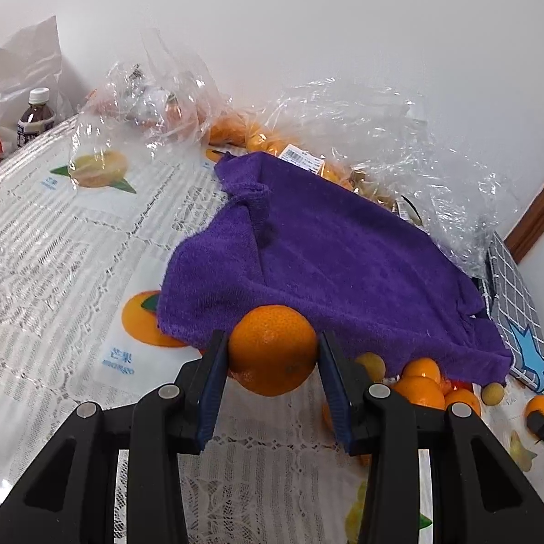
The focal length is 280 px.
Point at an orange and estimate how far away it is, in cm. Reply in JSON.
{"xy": [272, 349], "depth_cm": 10.6}
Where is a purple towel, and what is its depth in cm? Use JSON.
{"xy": [323, 260], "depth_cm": 25.7}
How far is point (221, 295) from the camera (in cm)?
14.7
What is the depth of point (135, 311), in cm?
14.5
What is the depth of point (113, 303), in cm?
14.2
